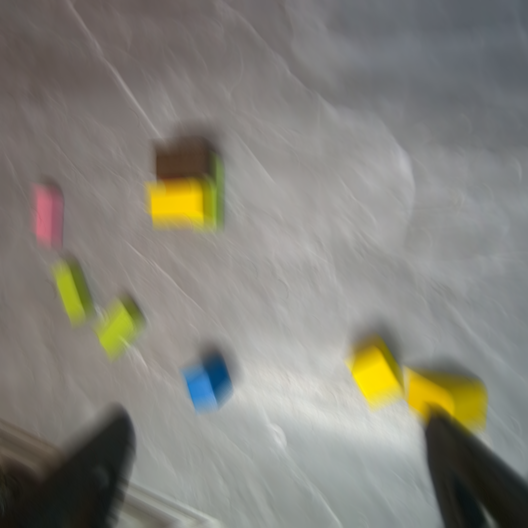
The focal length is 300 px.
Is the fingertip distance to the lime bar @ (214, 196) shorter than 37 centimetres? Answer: Yes.
